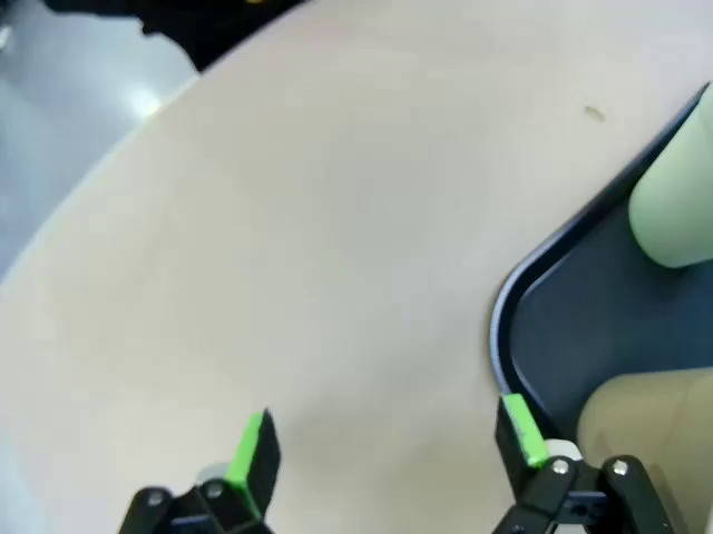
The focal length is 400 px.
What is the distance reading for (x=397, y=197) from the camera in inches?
10.02

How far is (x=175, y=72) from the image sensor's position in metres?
1.352

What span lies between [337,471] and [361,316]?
98 millimetres

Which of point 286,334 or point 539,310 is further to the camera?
point 286,334

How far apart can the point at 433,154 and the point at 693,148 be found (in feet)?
0.529

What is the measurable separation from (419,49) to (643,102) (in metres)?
0.177

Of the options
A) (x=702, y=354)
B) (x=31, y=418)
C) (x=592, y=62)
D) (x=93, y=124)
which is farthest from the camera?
(x=93, y=124)

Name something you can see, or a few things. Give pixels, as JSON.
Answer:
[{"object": "tan-brown cup", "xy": [646, 413]}]

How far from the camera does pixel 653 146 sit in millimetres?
219

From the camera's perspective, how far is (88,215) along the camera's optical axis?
30.9 cm

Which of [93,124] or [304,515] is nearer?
[304,515]

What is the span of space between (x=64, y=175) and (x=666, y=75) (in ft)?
6.173

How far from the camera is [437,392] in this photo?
0.230m

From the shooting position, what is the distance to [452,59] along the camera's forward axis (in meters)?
0.265

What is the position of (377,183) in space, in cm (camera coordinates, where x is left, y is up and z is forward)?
(-1.4, 5.9, 25.9)

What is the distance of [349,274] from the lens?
252mm

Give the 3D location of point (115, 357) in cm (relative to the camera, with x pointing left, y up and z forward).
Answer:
(18.8, -6.6, 27.7)

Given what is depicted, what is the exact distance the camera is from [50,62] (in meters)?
1.520
